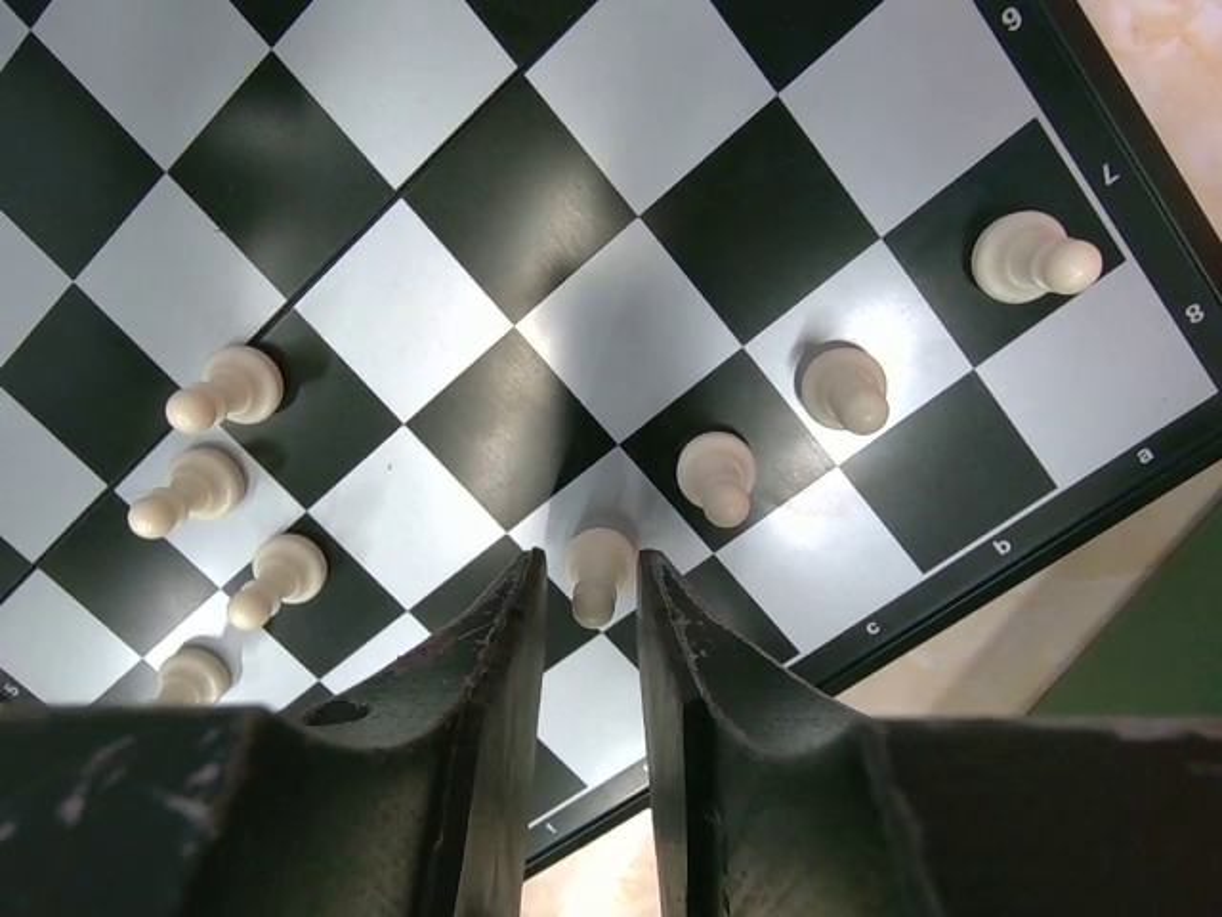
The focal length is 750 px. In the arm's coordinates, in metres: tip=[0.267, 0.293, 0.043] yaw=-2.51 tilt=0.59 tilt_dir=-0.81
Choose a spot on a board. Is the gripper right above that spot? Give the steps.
Board: pixel (531, 249)
Spot straight below the gripper: (592, 562)
Error right in the image ≈ -0.013 m
Error up in the image ≈ 0.060 m
Image right, in the arm's axes = (cos(yaw), sin(yaw)) = (cos(-2.51), sin(-2.51)) = (-0.807, -0.590)
Image up, in the arm's axes = (-sin(yaw), cos(yaw)) = (0.590, -0.807)
Move = error right * image right + error up * image up = -0.013 * (-0.807, -0.590) + 0.060 * (0.590, -0.807) = (0.046, -0.041) m
Goal = tip + move = (0.267, 0.293) + (0.046, -0.041) = (0.313, 0.252) m
Length of the move = sqrt(0.046^2 + (-0.041)^2) = 0.062 m
Lined up (within 0.02 m)? 0.062 >= 0.02, so no
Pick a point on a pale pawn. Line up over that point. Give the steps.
Pale pawn: pixel (239, 390)
Spot straight below the gripper: (592, 562)
Error right in the image ≈ -0.069 m
Error up in the image ≈ 0.033 m
Image right, in the arm's axes = (cos(yaw), sin(yaw)) = (cos(-2.51), sin(-2.51)) = (-0.807, -0.590)
Image up, in the arm's axes = (-sin(yaw), cos(yaw)) = (0.590, -0.807)
Move = error right * image right + error up * image up = -0.069 * (-0.807, -0.590) + 0.033 * (0.590, -0.807) = (0.075, 0.014) m
Goal = tip + move = (0.267, 0.293) + (0.075, 0.014) = (0.342, 0.307) m
Length of the move = sqrt(0.075^2 + 0.014^2) = 0.076 m
Lined up to begin with (within 0.02 m)? 0.076 >= 0.02, so no
